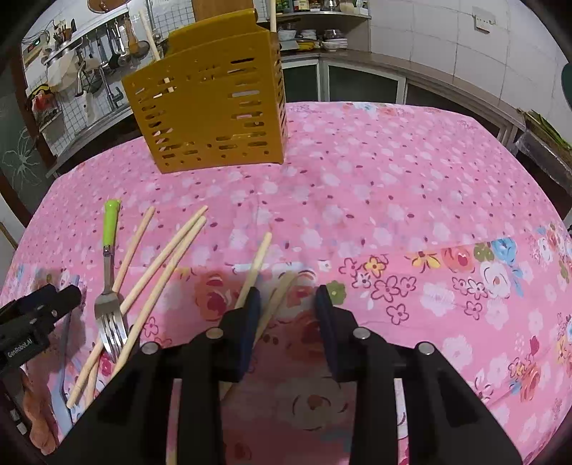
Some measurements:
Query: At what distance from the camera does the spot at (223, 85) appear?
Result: 15.1 centimetres.
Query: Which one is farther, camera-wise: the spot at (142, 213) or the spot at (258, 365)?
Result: The spot at (142, 213).
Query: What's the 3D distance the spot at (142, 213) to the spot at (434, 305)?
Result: 25.7 centimetres.
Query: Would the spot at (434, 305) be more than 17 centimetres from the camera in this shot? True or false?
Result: False.
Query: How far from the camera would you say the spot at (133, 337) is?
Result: 10.9 centimetres.
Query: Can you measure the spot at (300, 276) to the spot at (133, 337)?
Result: 12.1 centimetres.
